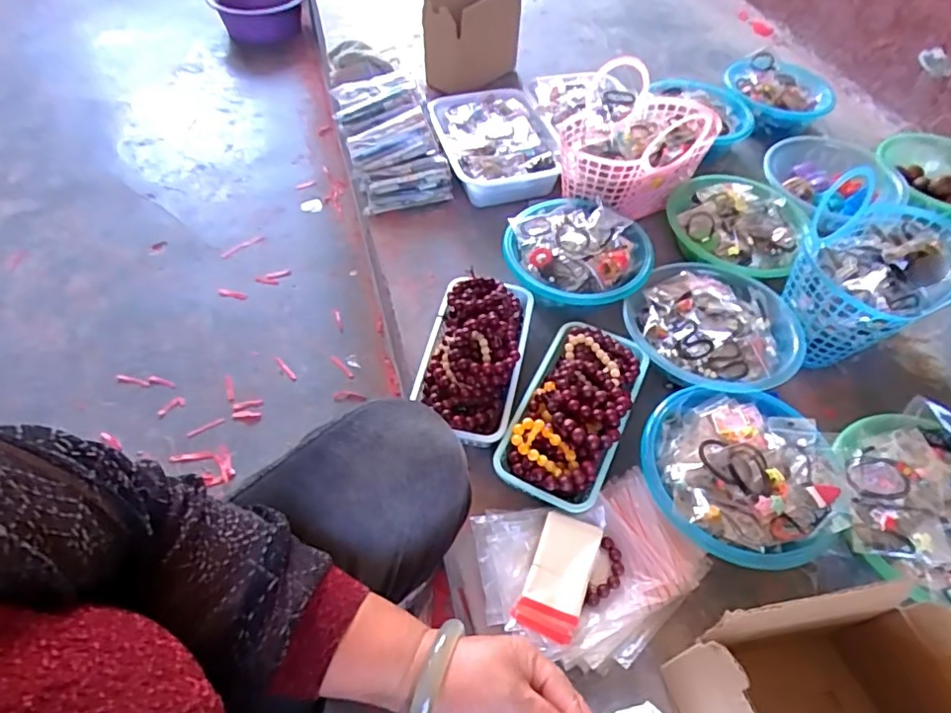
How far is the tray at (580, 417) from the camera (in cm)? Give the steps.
Endpoints: (613, 334), (534, 498)
Real size ≈ 23.1 cm
Size in the image = sqrt((613 - 534)^2 + (498 - 334)^2) = 182 px
Focal length ≈ 560 px
Depth = focal length * real size / size in the image = 560 * 23.1 / 182 = 71.1 cm
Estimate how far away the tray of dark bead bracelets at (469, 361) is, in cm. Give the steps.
Endpoints: (506, 283), (461, 442)
Real size ≈ 22.2 cm
Size in the image = sqrt((506 - 461)^2 + (442 - 283)^2) = 165 px
Depth = focal length * real size / size in the image = 560 * 22.2 / 165 = 75.3 cm
